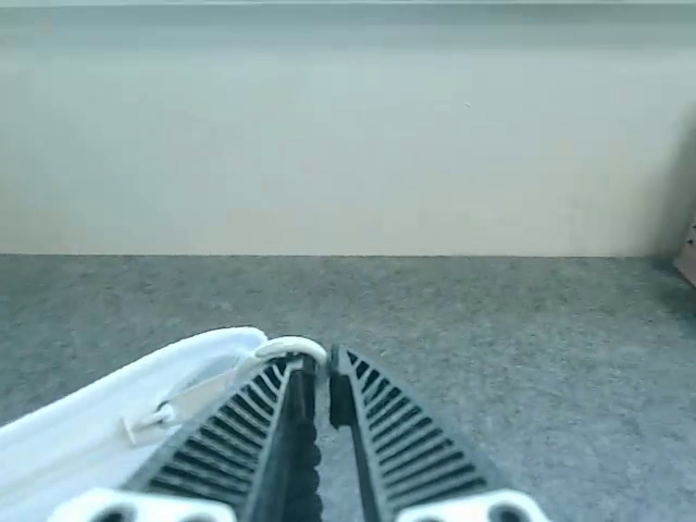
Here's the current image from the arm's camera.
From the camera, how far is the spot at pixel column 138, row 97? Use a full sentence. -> In camera coordinates, the spot at pixel column 138, row 97 has a depth of 45.3 cm.
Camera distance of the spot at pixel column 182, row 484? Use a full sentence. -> By my estimate, the spot at pixel column 182, row 484 is 7.8 cm from the camera.
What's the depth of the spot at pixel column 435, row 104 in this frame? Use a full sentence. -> The spot at pixel column 435, row 104 appears at a camera distance of 49.4 cm.
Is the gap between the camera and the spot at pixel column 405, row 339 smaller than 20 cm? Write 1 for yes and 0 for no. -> 0
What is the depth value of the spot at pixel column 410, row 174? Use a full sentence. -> The photo places the spot at pixel column 410, row 174 at a depth of 52.4 cm.
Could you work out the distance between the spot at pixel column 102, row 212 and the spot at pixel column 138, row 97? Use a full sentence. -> A straight line from the spot at pixel column 102, row 212 to the spot at pixel column 138, row 97 would be 13.2 cm long.
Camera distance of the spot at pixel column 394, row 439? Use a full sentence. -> The estimated depth of the spot at pixel column 394, row 439 from the camera is 9.2 cm.
